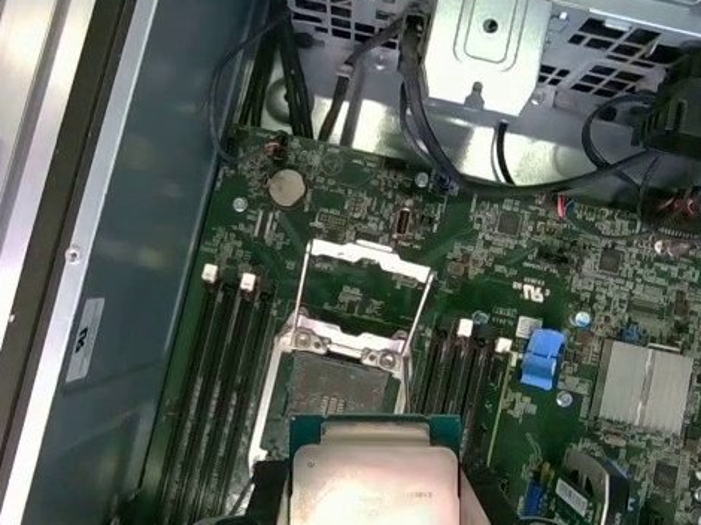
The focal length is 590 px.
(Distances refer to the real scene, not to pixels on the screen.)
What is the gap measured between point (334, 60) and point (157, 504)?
267 millimetres

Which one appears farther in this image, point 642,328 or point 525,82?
point 642,328

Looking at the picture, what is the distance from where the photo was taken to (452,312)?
322mm

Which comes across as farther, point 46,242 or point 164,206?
point 164,206

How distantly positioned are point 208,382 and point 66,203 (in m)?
0.164

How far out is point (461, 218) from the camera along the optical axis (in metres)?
0.325

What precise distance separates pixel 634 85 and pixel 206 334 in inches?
10.35

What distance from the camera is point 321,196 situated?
0.325 metres

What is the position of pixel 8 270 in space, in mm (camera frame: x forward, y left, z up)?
(343, 202, -5)

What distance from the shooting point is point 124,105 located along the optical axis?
176mm

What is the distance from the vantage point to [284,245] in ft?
1.061

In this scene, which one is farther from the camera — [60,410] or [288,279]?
[288,279]

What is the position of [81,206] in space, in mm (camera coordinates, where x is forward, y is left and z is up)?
(174, 80, 17)

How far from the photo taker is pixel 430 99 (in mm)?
249

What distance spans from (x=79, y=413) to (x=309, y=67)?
22.7 centimetres

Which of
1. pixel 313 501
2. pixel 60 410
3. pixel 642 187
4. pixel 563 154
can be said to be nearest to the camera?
pixel 313 501

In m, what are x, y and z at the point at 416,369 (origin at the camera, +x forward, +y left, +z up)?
(0.320, -0.035, -0.057)

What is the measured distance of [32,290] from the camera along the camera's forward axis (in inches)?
6.74

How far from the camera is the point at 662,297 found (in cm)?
32.4

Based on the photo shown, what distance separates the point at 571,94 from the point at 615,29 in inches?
3.21

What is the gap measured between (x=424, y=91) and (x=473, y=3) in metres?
0.042

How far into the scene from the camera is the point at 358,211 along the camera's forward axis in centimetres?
32.5

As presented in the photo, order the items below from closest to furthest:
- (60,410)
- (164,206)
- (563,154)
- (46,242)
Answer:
(46,242), (60,410), (164,206), (563,154)
